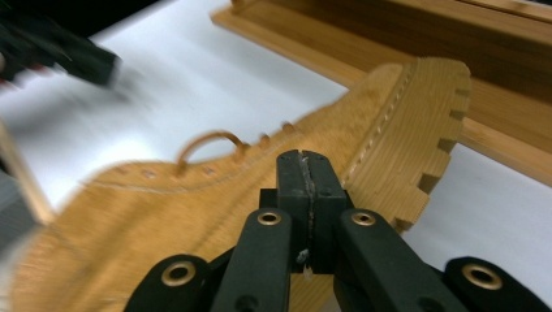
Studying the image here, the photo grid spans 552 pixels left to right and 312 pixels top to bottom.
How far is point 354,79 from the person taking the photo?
11.43 inches

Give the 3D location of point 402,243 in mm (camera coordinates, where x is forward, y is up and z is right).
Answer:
(62, -19, 28)

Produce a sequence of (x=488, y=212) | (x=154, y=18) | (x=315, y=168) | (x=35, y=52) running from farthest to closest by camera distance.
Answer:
(x=154, y=18)
(x=35, y=52)
(x=488, y=212)
(x=315, y=168)

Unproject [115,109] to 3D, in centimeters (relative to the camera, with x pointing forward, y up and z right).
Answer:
(31.3, 5.1, -17.8)

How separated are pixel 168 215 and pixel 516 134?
0.956 ft

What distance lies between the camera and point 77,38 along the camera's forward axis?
28.2 centimetres

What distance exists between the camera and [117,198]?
23.2 cm

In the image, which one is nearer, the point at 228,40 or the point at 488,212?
the point at 488,212

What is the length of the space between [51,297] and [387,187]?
228 mm

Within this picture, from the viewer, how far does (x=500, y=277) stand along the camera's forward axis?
5.5 cm

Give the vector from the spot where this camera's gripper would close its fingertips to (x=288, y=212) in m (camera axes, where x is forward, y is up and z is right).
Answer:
(-0.031, -0.010, -0.005)

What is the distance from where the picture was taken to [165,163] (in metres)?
0.25

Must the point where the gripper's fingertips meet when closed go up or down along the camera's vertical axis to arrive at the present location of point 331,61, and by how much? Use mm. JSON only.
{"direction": "up", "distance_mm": 111}

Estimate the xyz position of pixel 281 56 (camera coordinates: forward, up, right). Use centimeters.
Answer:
(33.6, 11.8, 0.8)

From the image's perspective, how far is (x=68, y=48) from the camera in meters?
0.28

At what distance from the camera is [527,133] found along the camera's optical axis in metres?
0.23

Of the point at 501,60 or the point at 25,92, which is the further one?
the point at 25,92

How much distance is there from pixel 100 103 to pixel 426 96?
12.99 inches

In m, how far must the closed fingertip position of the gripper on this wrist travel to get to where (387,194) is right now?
0.04

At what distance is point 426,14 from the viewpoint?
13.68 inches

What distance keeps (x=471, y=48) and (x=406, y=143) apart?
245 mm

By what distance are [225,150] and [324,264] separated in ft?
0.65

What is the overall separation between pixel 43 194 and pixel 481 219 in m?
0.37

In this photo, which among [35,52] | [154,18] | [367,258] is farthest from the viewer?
[154,18]

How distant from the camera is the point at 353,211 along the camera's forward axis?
0.07 meters

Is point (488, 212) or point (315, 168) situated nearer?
point (315, 168)

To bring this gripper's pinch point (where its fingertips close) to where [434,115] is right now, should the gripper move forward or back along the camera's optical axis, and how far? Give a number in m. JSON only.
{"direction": "forward", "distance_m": 0.040}
